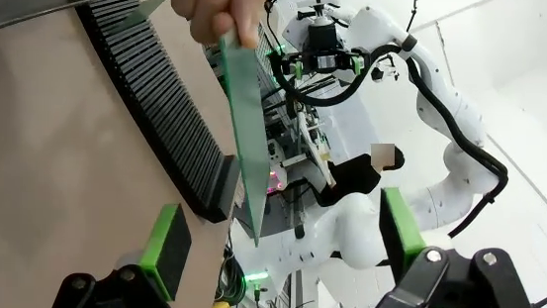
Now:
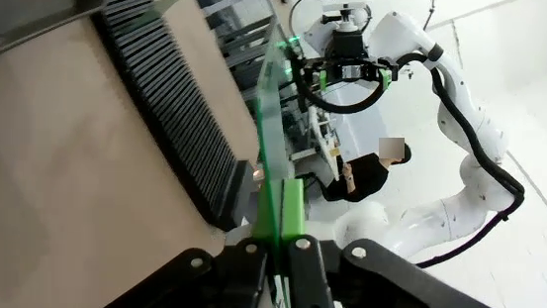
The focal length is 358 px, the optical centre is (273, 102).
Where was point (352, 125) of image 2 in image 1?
[341, 129]
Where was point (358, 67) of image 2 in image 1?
[332, 57]
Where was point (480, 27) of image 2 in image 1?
[464, 26]
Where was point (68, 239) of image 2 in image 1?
[63, 218]
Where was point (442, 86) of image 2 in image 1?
[418, 75]
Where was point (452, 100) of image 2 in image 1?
[428, 87]
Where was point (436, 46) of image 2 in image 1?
[410, 36]
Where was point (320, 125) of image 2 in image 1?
[310, 130]
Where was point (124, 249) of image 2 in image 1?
[115, 231]
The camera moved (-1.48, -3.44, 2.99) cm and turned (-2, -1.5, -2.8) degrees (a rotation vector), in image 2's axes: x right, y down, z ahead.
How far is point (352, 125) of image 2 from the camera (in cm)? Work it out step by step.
Match in image 1: (341, 129)
Lens distortion: small
Without the rotation = (341, 129) rotated by (2, 1.5, 2.8) degrees = (349, 120)
Disparity in y = 120 - 125 = -5 px, too small to triangulate
Depth by eye ≈ 254.7 cm
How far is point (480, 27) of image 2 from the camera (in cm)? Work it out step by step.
Match in image 1: (464, 26)
Lens distortion: too large to triangulate
Depth by eye ≈ 387.1 cm
